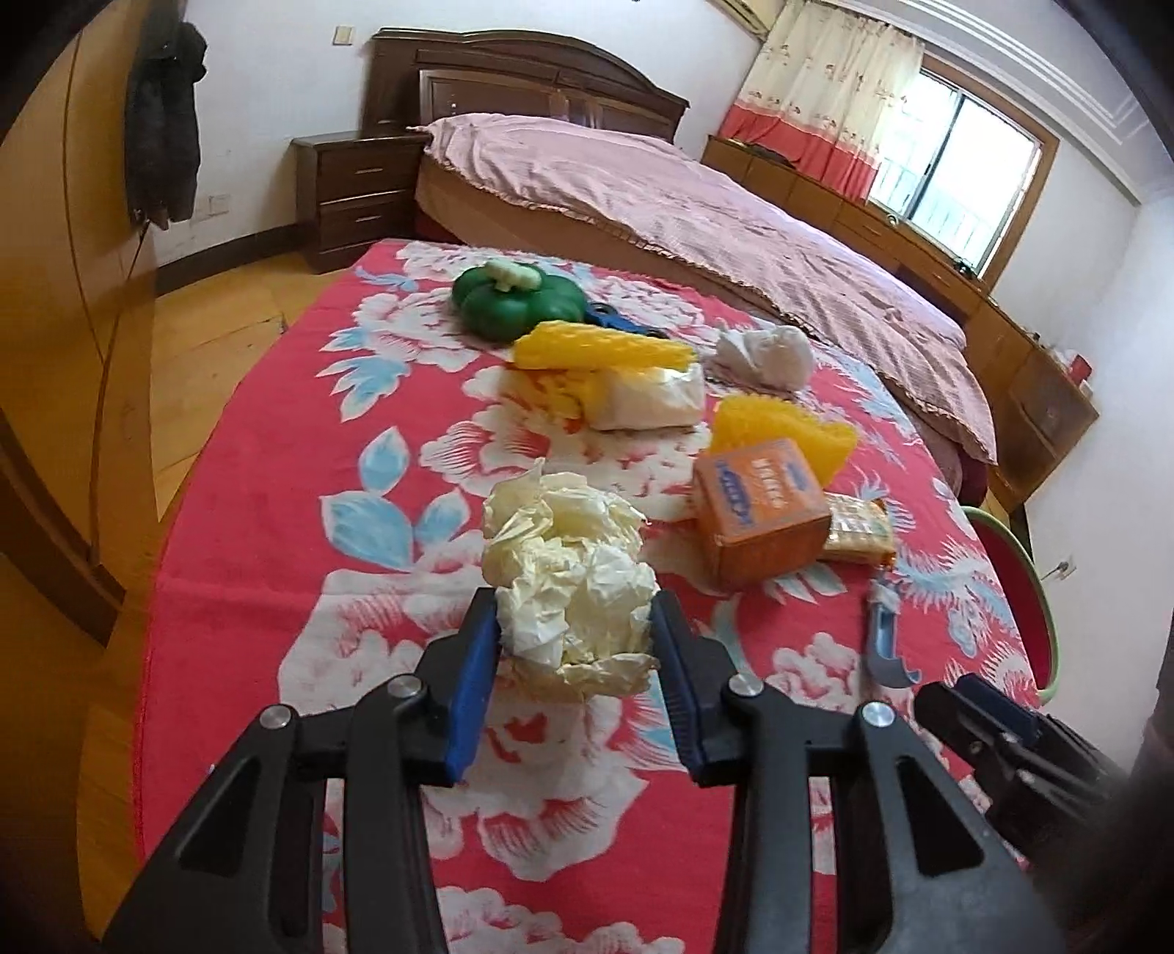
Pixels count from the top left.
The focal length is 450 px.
**Is the crumpled cream paper ball less wide than 7 cm? True or false?**
True

**Looking at the picture, is the crumpled cream paper ball down or up from the green pumpkin-shaped toy? Just say which.**
Down

**Vertically in the frame, which direction is the white wrapped pack from the crumpled cream paper ball: down or up?**
Up

**If the robot picked up the crumpled cream paper ball and carried it to the white wrapped pack, would that object end up farther from the camera or closer to it than where it started?**
Farther

**Suppose the crumpled cream paper ball doesn't move. Would the green pumpkin-shaped toy have to travel farther from the camera or closer to the camera to reach it?**
Closer

